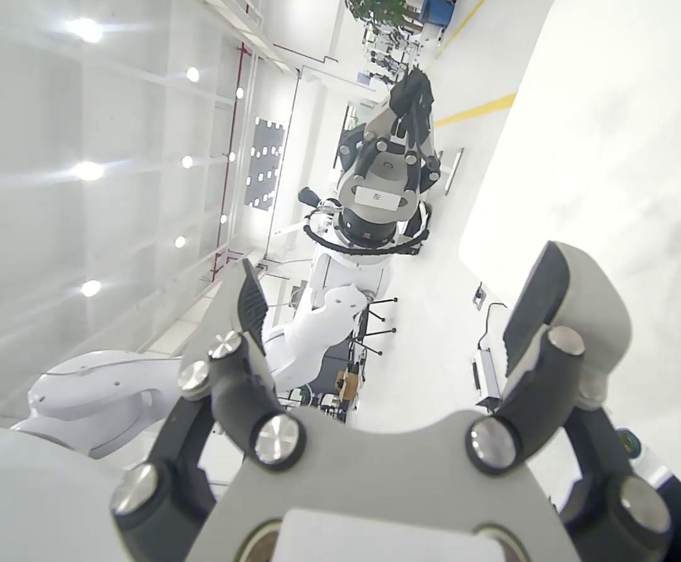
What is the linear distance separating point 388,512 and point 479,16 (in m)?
4.395

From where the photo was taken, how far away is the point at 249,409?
7.6cm

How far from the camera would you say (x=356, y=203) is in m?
0.245

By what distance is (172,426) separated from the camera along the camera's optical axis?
85mm

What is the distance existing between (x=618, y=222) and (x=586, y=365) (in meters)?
0.323

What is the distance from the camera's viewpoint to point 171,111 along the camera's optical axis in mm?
5494

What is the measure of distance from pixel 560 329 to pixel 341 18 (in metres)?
8.643

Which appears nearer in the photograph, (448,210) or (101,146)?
(448,210)

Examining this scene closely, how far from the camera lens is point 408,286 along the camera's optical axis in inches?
125.07

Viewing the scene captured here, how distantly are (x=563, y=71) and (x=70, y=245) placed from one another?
6.036 m

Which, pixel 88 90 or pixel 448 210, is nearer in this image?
pixel 448 210

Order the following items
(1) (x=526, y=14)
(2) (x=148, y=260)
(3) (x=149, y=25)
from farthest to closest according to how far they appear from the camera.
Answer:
1. (2) (x=148, y=260)
2. (3) (x=149, y=25)
3. (1) (x=526, y=14)

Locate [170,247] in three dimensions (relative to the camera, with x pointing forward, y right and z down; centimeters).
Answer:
(649.2, -343.0, -78.9)

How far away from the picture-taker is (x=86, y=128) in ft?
14.327

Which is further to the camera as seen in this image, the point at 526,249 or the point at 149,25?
the point at 149,25

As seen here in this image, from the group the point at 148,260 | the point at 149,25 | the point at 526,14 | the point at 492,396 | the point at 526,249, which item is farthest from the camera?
the point at 148,260

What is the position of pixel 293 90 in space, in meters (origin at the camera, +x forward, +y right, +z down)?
(7.146, -1.230, -5.119)

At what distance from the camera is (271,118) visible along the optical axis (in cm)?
743.9

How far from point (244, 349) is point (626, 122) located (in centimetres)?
45.2

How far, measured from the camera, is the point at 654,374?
220 mm

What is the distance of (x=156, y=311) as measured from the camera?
664.5 centimetres

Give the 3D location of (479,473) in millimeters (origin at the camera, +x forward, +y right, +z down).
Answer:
(57, 27, 37)

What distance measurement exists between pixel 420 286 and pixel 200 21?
22.451 ft
